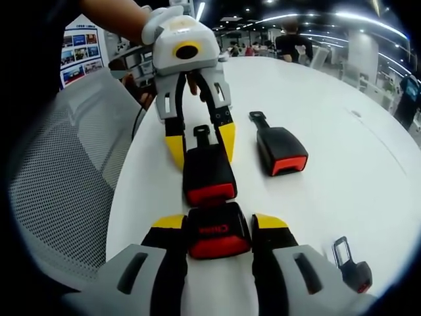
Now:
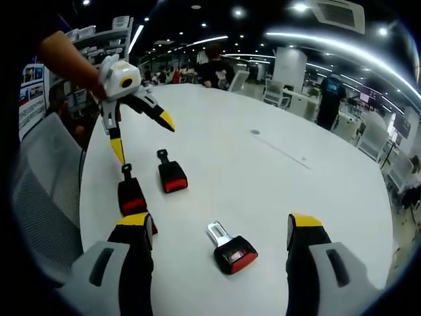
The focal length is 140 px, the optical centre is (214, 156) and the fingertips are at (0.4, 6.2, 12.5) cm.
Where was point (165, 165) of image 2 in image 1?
[267, 132]
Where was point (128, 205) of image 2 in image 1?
[198, 191]
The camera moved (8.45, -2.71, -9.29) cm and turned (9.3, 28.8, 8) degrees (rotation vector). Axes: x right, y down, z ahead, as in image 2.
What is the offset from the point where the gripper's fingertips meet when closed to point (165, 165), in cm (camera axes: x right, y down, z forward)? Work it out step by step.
Same point in image 1: (267, 132)
Lens distortion: too large to triangulate
Depth ≈ 29.4 cm
Right of the camera ≈ -10.8 cm
Down from the camera ≈ 2.1 cm
From the fingertips = (right, down, depth) - fingertips = (-10.8, 2.1, 29.4) - (0.4, 6.2, 12.5) = (-11.2, -4.1, 16.9) cm
Between the fingers? no
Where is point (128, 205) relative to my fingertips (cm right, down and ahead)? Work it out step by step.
Same point in image 1: (198, 191)
Lens distortion: too large to triangulate
Depth ≈ 19.6 cm
Right of the camera ≈ -14.7 cm
Down from the camera ≈ 8.4 cm
From the fingertips = (right, down, depth) - fingertips = (-14.7, 8.4, 19.6) - (0.4, 6.2, 12.5) = (-15.1, 2.2, 7.1) cm
Between the fingers? no
